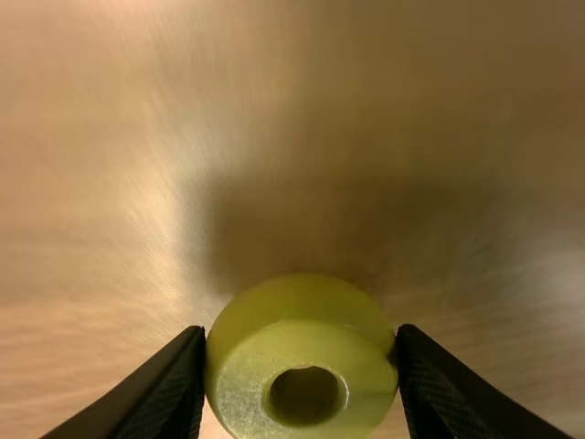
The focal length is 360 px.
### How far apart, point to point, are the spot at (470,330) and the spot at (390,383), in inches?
Around 2.1 inches.

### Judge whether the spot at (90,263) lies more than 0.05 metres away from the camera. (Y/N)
Y.

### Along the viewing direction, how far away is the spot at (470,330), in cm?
Around 11.9 centimetres.

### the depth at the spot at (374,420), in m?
Around 0.084 metres.

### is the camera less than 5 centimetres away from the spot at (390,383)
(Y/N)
N.

